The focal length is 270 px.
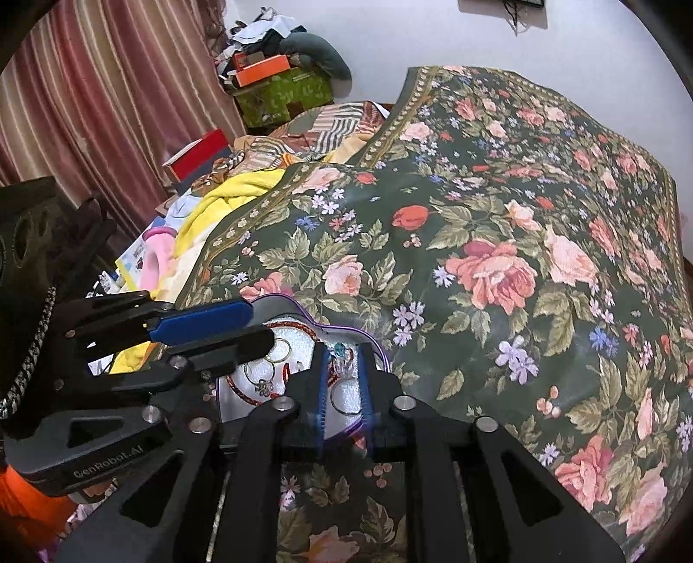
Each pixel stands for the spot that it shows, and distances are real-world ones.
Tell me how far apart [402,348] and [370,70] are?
163.2 centimetres

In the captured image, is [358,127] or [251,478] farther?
[358,127]

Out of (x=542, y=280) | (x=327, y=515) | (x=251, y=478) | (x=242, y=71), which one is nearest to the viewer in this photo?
(x=251, y=478)

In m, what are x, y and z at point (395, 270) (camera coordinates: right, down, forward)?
(0.040, -0.011, 0.183)

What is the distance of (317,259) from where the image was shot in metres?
0.219

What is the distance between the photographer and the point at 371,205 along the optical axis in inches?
9.21

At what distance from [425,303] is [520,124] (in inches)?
20.65

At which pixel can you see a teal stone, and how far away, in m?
[340,349], 0.148 m

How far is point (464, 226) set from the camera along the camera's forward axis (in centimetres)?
17.6

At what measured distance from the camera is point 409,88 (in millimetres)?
449

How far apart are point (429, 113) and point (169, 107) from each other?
5.203ft

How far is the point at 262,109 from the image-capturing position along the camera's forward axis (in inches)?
49.79

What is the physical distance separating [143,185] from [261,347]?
168.0cm

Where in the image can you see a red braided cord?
[243,390]

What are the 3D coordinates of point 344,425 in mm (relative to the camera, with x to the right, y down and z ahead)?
(4, 71, 123)

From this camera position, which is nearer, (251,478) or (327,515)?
(251,478)

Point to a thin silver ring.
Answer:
(342, 399)

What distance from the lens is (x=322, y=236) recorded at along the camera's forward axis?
0.231 meters

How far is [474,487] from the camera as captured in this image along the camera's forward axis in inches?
2.00

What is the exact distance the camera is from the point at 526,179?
0.802 feet
